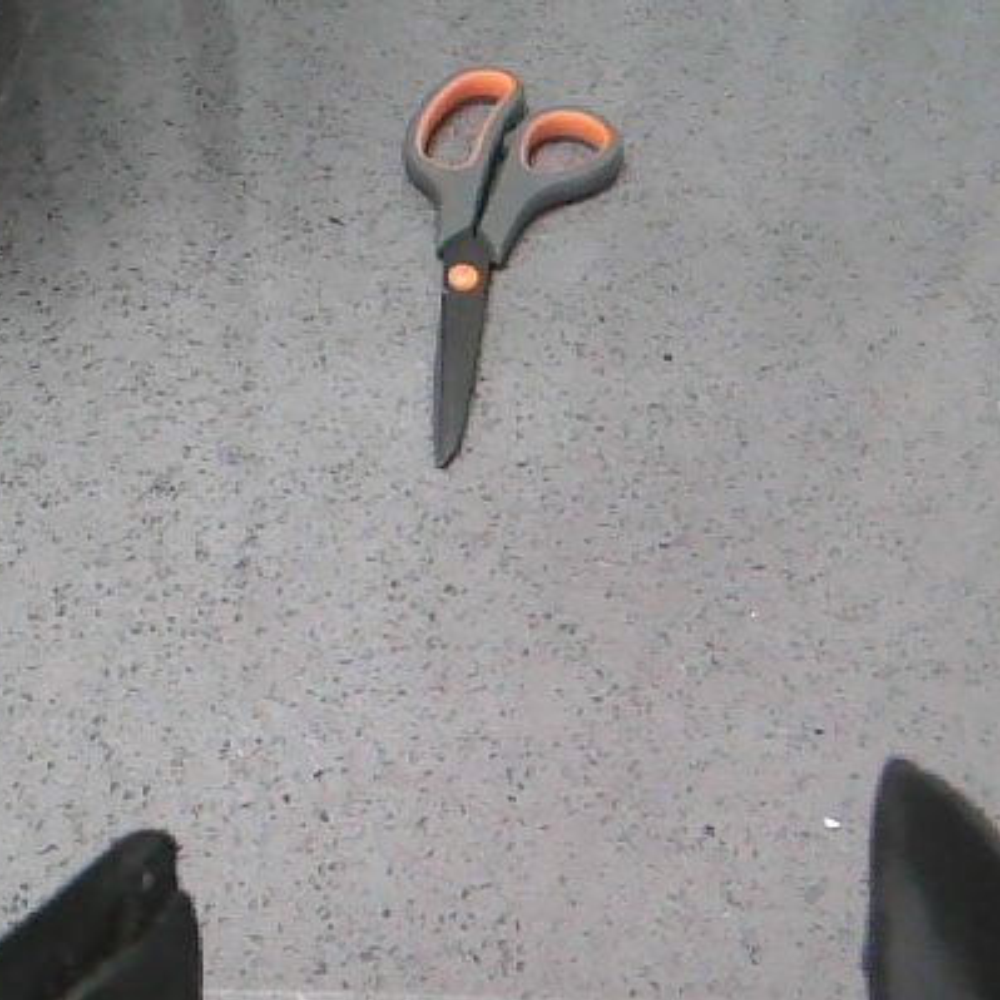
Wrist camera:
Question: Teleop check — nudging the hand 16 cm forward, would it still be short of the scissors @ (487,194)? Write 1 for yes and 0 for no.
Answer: 1

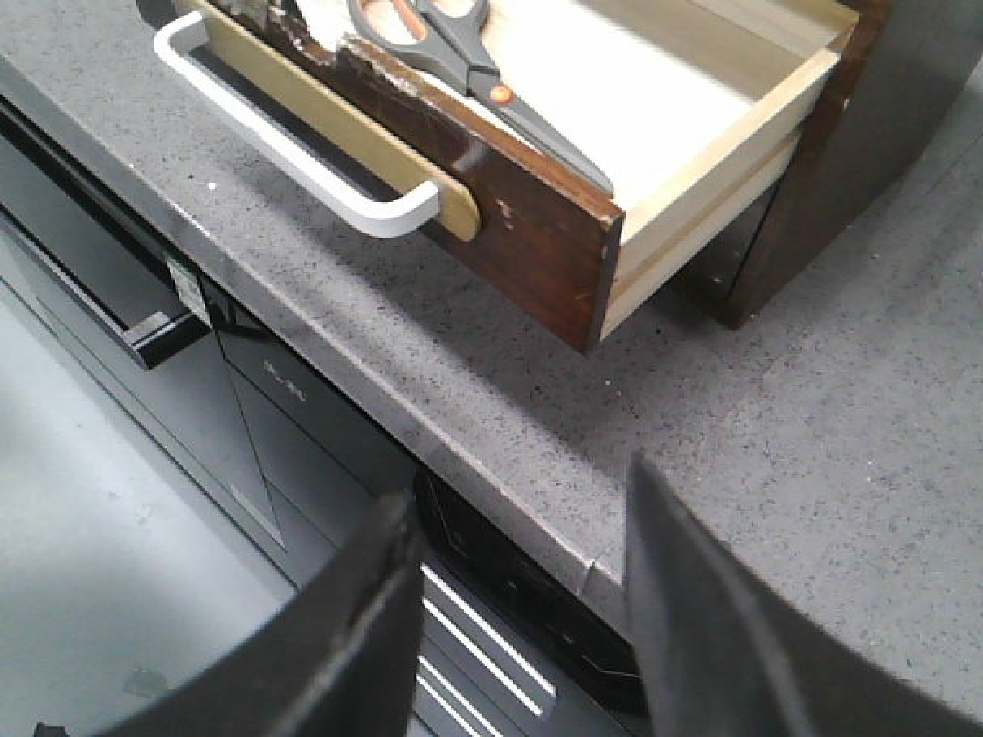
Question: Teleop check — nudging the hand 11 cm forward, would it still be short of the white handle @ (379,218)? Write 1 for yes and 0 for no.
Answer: 1

